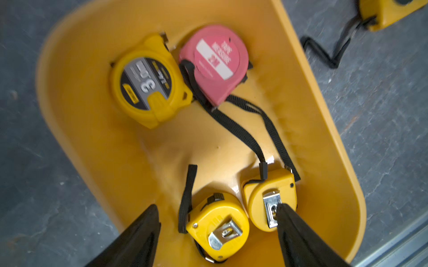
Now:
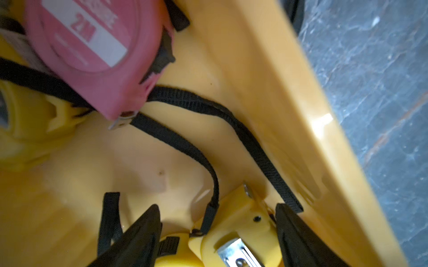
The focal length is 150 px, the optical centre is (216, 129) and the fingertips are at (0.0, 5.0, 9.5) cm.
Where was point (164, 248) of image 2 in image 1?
[215, 197]
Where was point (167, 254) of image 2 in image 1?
[219, 200]
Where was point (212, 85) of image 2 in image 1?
[255, 98]
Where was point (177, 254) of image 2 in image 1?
[225, 199]
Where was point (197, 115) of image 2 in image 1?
[245, 112]
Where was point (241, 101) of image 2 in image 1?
[271, 107]
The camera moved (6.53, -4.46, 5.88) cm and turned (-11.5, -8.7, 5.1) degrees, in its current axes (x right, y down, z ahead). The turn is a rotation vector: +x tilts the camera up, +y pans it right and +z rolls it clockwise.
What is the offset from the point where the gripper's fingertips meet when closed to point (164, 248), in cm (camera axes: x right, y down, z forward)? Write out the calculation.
Same point in image 1: (215, 197)
Lens distortion: small
Corrected for the turn = (215, 197) rotated by (11.5, 8.7, -5.1) degrees = (242, 163)
Parallax in y = 163 - 248 = -85 px
Pixels from centre = 163 - 129 = 34 px
Depth = (focal length × move down - pixels from centre × move ahead) / parallax = (150 × (-4.46) - 34 × 5.88) / (-85) = (-669 - 199.92) / (-85) = -868.92 / (-85) = 10.2 cm
Right of the camera ≈ -3.6 cm
Down from the camera ≈ 7.6 cm
Offset = (right, down, depth) - fingertips = (-3.6, 7.6, 10.2) - (0.0, 5.0, 9.5) = (-3.6, 2.6, 0.7) cm
Between the fingers? no
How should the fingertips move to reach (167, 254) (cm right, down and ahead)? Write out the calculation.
Same point in image 1: (219, 200)
Lens distortion: small
Corrected for the turn = (219, 200) rotated by (11.5, 8.7, -5.1) degrees = (246, 165)
Parallax in y = 165 - 254 = -89 px
Pixels from centre = 165 - 129 = 36 px
Depth = (focal length × move down - pixels from centre × move ahead) / parallax = (150 × (-4.46) - 36 × 5.88) / (-89) = (-669 - 211.68) / (-89) = -880.68 / (-89) = 9.9 cm
Right of the camera ≈ -3.2 cm
Down from the camera ≈ 7.8 cm
Offset = (right, down, depth) - fingertips = (-3.2, 7.8, 9.9) - (0.0, 5.0, 9.5) = (-3.2, 2.8, 0.4) cm
Between the fingers? no
